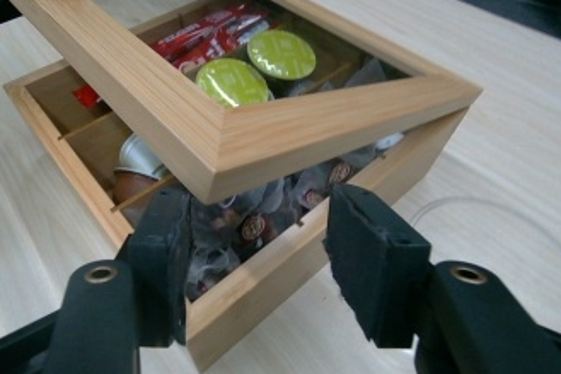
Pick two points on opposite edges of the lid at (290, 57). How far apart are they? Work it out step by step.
True size ≈ 5.1 cm
Endpoints: (250, 44), (314, 65)
Size in the image = √((314 − 250)² + (65 − 44)²) = 67 px
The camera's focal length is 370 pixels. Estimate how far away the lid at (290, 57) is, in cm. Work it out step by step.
Distance from the camera = focal length × true size ÷ size in the image = 370 × 5.1 ÷ 67 = 28.2 cm
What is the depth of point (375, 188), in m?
0.21
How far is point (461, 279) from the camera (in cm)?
6.6
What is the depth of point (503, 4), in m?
1.66
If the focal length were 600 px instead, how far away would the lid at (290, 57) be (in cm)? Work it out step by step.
Distance from the camera = focal length × true size ÷ size in the image = 600 × 5.1 ÷ 67 = 45.7 cm
